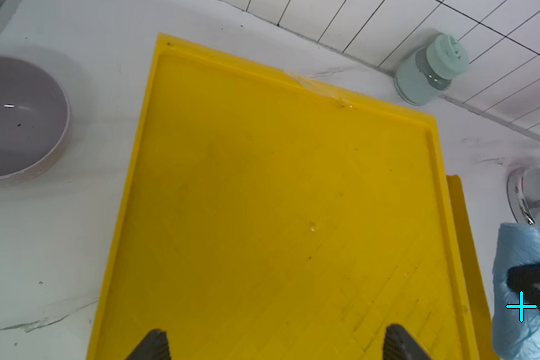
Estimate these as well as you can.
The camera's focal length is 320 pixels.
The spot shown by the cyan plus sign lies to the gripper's right.
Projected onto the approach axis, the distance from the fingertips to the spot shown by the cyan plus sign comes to 0.11 meters.
